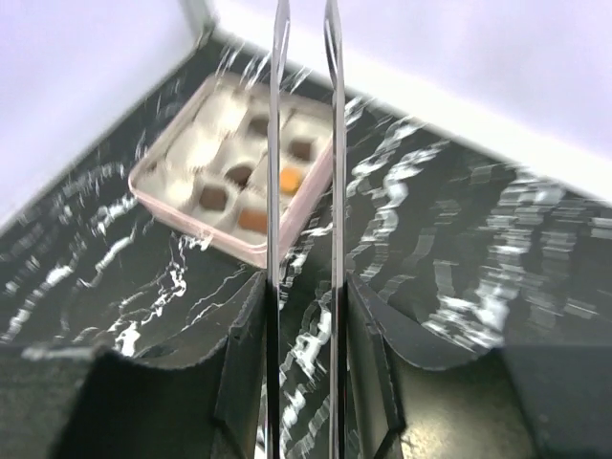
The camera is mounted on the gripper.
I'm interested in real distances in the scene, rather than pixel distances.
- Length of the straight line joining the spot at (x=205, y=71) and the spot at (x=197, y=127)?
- 5.6 in
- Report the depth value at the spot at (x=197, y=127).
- 18.1 in
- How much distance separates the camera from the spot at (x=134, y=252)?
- 16.8 in
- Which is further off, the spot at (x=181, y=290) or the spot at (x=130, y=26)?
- the spot at (x=130, y=26)
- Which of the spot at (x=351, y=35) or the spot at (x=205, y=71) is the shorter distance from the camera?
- the spot at (x=351, y=35)
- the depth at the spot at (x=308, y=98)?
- 20.0 in
